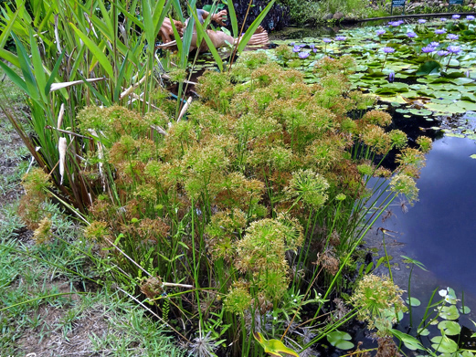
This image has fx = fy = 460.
Now find how far the statue at 212,34 is from the spot at pixel 316,195. [metres]
Roughly 2.78 meters.
Tell me if the statue at 212,34 is beyond 5.3 meters from the camera.
Nope.
how far away is the spot at pixel 340,220 from the spot at pixel 381,242
[metres]
Roughly 0.27 meters.
Check if the spot at pixel 316,195 is closer to camera than the spot at pixel 340,220.
Yep.
Find the distance between the spot at pixel 386,288 and the camera. [metres]
Roughly 0.79 meters.
What's the camera's distance to the spot at pixel 381,242? [metres]
Roughly 1.46 meters.
